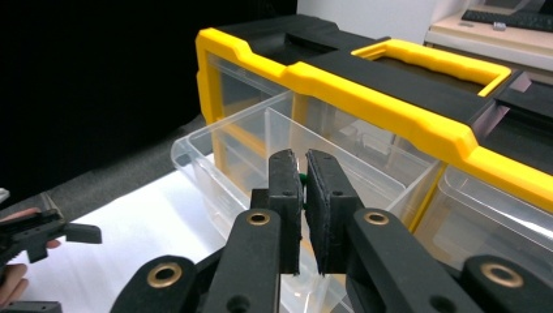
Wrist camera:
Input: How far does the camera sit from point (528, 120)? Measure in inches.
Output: 7.0
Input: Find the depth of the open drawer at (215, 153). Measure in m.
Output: 0.211
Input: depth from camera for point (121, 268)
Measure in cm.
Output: 41.2
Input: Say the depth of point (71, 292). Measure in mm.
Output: 382
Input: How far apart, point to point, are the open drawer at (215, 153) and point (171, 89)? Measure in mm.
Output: 1418
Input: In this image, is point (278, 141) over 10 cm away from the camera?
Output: yes
